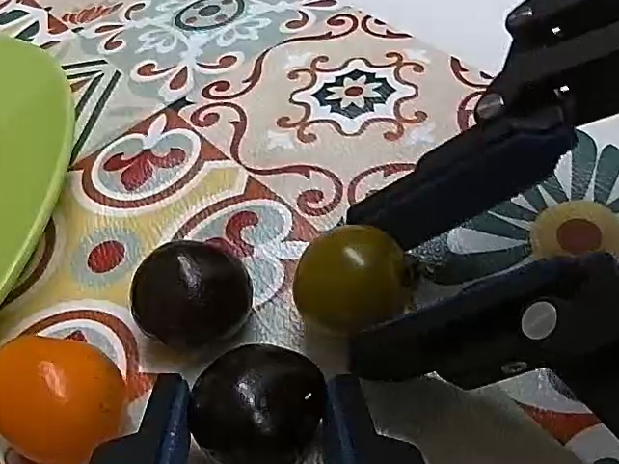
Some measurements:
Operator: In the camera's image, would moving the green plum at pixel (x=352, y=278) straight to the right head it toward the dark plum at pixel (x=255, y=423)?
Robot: no
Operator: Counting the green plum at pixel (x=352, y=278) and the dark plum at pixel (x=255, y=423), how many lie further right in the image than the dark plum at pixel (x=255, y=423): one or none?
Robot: one
